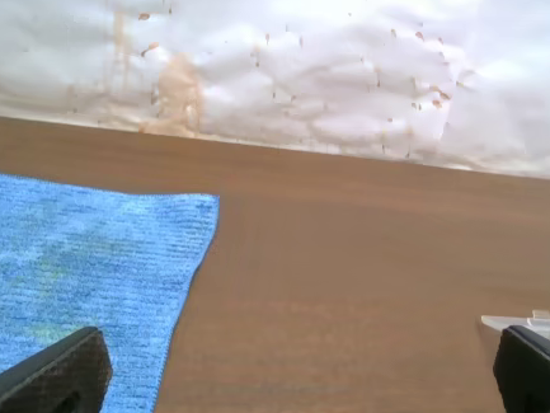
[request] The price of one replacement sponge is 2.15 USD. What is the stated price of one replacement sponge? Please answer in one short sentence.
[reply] The stated price of one replacement sponge is 2.15 USD.
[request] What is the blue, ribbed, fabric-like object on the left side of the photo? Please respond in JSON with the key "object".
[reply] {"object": "cloth"}
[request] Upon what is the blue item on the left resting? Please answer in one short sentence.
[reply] It is resting on a brown surface.
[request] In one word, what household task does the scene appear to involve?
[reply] Cleaning
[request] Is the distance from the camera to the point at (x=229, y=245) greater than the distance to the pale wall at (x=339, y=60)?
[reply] No.
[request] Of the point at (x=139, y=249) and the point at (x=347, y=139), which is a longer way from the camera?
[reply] point at (x=347, y=139)
